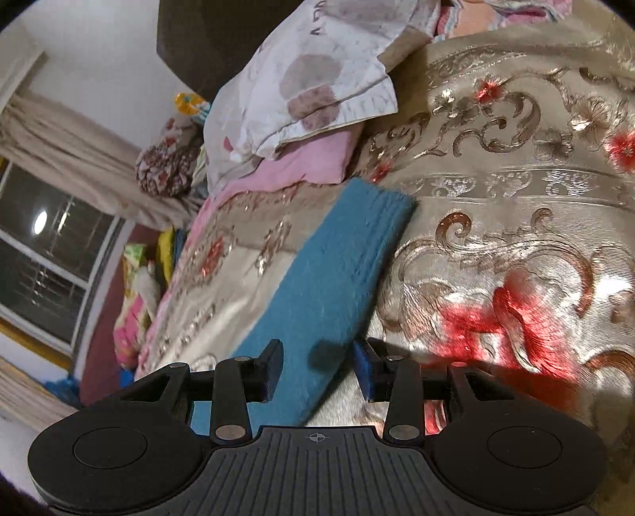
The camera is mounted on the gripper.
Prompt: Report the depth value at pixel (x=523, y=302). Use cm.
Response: 9.7

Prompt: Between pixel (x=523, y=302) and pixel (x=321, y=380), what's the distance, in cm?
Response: 11.1

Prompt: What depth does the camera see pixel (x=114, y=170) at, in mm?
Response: 1599

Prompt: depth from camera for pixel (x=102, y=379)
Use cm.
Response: 173.2

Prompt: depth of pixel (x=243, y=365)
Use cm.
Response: 9.5

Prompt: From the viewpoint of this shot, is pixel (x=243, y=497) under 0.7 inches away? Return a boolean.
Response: False

